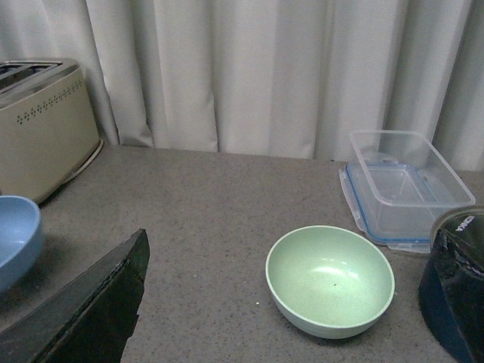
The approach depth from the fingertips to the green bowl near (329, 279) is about 212 mm.
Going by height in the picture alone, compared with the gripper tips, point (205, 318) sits lower.
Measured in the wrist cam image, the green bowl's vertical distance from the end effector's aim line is 263 mm down.
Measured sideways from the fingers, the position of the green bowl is 81 mm to the right.
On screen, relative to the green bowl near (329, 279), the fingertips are higher.
